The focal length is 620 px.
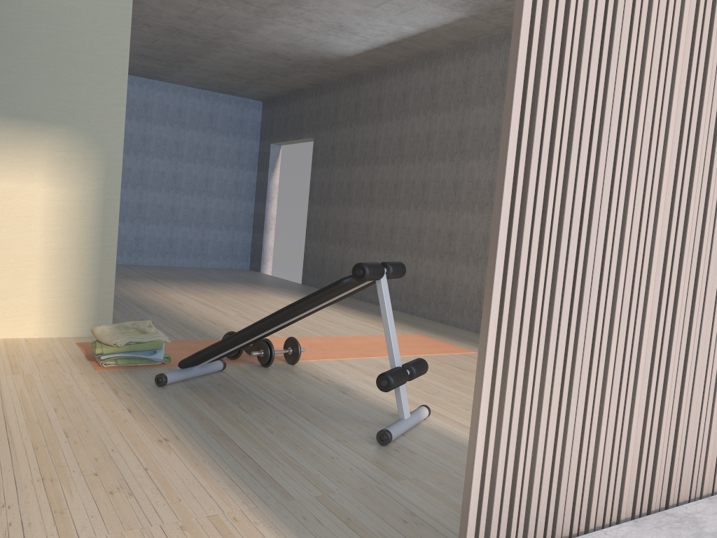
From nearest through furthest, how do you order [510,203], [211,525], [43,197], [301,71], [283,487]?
[510,203], [211,525], [283,487], [43,197], [301,71]

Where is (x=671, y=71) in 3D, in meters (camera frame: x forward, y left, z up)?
(1.42, -0.72, 0.45)

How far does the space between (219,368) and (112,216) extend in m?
1.40

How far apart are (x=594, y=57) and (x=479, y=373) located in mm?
691

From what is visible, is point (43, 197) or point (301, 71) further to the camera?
point (301, 71)

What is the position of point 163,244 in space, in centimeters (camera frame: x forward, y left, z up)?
(956, 300, 37)

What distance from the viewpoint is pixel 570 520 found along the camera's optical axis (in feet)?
4.59

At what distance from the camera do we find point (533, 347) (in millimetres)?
1275

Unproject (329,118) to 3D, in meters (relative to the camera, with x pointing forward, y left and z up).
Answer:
(8.29, 0.39, 2.01)

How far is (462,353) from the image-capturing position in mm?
4765

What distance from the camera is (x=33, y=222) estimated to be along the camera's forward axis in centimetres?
390

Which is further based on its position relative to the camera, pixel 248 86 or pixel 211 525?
pixel 248 86

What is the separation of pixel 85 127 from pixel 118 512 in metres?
2.91

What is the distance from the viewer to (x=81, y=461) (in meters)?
2.16

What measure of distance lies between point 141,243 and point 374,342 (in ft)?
18.8

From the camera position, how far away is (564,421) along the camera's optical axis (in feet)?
4.54

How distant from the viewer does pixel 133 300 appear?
591 cm

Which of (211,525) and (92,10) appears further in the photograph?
(92,10)

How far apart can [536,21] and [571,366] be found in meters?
0.73

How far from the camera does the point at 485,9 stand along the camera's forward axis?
16.8 feet

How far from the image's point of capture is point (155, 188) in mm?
9402

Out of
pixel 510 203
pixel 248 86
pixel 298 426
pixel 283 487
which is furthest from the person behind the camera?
pixel 248 86

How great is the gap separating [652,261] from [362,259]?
19.9ft
